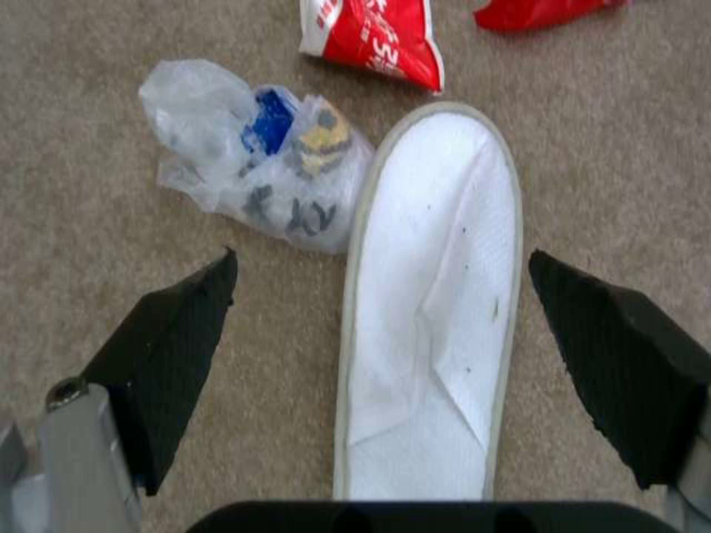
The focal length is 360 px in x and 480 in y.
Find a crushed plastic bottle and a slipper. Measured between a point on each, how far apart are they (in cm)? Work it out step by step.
Crushed plastic bottle: pixel (259, 162), depth ≈ 22.0 cm
Slipper: pixel (433, 310), depth ≈ 20.1 cm
Offset in the image plane ≈ 12.3 cm
Depth offset = 22.0 − 20.1 = 1.9 cm
Straight-line distance = √(offset in the image plane² + depth offset²) = √(12.3² + 1.9²) = 12.4 cm
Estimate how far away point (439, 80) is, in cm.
26.0
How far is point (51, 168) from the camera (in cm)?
27.4
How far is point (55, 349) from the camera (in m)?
0.235
